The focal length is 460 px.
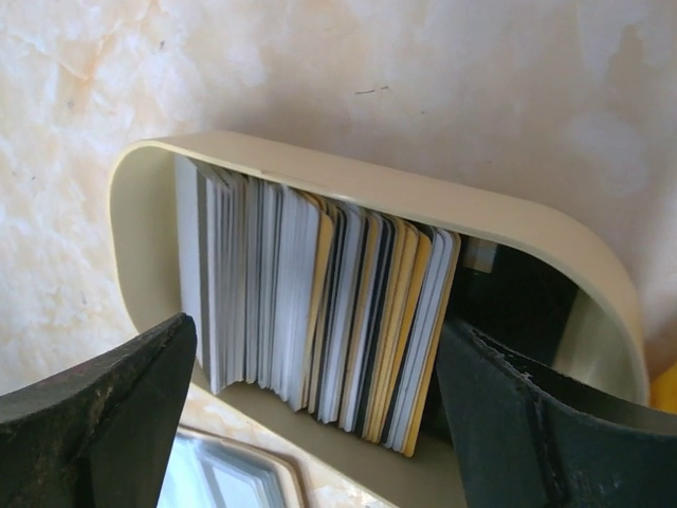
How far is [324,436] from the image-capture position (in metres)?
0.168

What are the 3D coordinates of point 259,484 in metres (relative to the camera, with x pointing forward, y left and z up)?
(0.242, 0.042, -0.123)

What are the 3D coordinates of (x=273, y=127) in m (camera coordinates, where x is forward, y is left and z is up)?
(0.181, 0.026, 0.050)

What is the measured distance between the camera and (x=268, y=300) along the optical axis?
16.0 centimetres

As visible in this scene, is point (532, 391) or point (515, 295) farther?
point (515, 295)

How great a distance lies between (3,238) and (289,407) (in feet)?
1.023

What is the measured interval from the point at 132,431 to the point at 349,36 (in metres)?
0.133

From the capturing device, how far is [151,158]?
17.1 centimetres

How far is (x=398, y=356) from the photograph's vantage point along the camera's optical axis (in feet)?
0.487

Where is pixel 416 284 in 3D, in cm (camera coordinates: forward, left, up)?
(13.7, -2.3, -0.9)

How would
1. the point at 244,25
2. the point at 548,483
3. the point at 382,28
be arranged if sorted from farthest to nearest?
the point at 244,25 → the point at 382,28 → the point at 548,483

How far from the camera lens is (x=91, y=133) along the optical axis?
246 millimetres

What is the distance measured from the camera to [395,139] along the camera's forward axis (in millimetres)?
156

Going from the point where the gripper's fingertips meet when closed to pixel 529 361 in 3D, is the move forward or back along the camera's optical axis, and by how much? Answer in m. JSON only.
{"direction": "back", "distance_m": 0.046}

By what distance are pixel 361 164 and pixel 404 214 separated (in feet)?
0.156

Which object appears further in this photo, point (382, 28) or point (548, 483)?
point (382, 28)

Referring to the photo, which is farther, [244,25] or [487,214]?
[244,25]

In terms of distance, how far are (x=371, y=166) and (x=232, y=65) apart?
3.03 inches

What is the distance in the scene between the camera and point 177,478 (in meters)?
0.305

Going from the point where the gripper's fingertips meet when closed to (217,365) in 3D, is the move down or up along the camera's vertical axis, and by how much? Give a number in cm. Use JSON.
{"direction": "down", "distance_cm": 2.0}

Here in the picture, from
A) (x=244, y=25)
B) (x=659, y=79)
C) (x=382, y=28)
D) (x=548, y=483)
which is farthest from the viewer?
(x=244, y=25)

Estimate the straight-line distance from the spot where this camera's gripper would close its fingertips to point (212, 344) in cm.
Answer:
4.6

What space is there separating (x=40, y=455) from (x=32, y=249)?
1.076ft

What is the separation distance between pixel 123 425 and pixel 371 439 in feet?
0.319

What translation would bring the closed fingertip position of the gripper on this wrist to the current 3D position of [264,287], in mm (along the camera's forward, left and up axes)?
(8, 17, 10)

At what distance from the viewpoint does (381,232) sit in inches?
5.29

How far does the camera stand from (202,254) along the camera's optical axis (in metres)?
0.163
